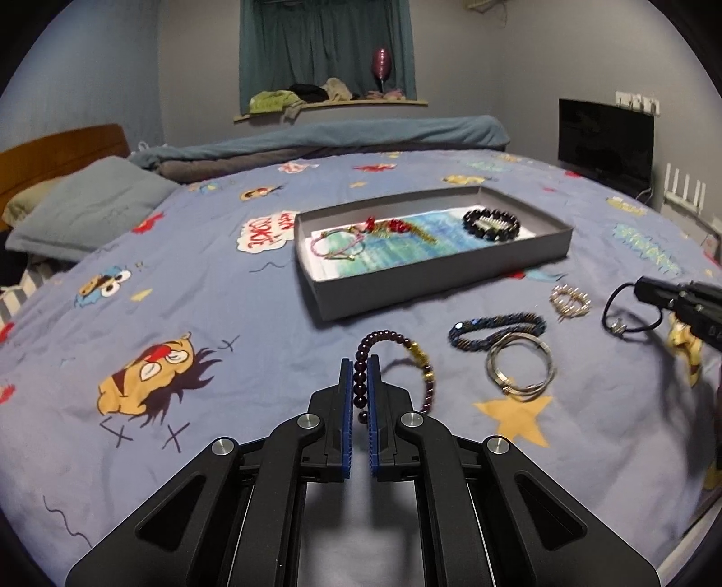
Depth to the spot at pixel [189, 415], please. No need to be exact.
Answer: ~14cm.
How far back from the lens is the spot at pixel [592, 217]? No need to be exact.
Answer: ~36cm.
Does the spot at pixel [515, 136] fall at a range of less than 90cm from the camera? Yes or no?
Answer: No.
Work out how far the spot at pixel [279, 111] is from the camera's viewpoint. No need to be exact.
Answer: ~180cm.
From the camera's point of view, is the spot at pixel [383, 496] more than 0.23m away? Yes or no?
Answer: No.
